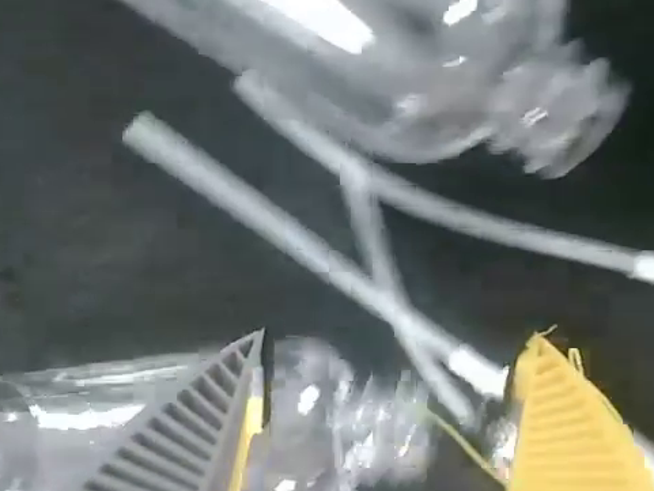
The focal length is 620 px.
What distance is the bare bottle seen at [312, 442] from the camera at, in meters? 0.169
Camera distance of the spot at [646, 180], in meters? 0.134
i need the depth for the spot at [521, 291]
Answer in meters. 0.147
